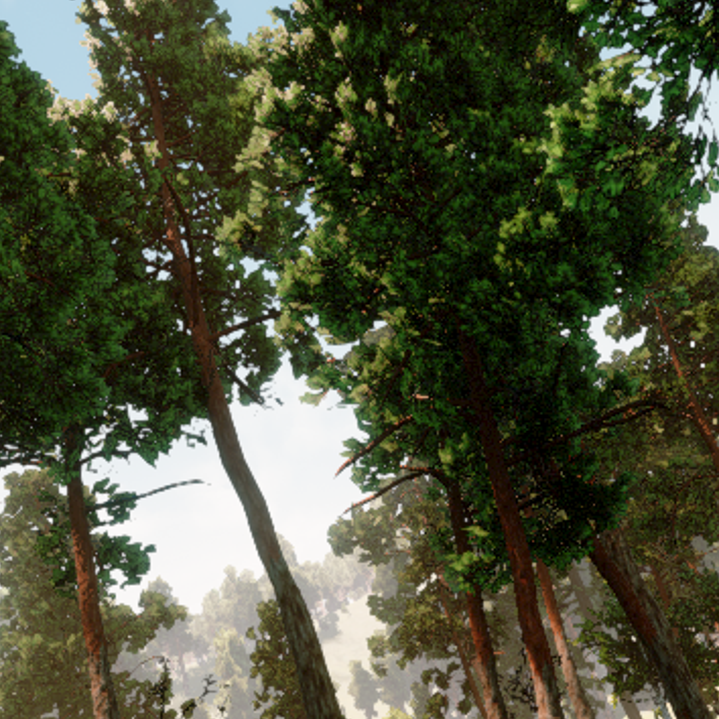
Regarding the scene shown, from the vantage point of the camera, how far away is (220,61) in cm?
3094

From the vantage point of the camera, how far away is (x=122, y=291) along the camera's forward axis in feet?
78.8

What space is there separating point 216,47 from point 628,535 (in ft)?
135

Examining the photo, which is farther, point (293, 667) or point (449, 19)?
point (293, 667)

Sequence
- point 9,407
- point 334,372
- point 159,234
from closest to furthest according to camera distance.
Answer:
point 334,372
point 9,407
point 159,234

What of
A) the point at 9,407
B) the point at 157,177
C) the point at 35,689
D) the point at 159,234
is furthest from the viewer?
the point at 35,689

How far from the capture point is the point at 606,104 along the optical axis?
282 inches

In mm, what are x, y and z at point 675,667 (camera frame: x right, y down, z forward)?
(7629, 7425, 13940)

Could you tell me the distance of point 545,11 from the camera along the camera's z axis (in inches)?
538

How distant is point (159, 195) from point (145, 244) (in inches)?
89.3

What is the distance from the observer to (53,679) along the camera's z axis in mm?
52375

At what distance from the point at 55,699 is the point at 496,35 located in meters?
56.8

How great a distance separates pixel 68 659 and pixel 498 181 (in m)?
53.8

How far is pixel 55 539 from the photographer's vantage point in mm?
25104

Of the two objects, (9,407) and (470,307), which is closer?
(470,307)

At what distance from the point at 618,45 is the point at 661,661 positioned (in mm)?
13464

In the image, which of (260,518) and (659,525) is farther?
(659,525)

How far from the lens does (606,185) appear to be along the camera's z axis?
7.28 meters

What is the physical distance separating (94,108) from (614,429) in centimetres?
2041

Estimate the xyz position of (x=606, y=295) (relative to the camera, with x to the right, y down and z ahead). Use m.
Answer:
(3.98, -0.98, 10.21)

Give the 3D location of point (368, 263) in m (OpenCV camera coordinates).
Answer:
(0.27, -1.78, 13.25)

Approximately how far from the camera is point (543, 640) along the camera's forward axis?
11.6m

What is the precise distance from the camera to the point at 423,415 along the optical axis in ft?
34.8
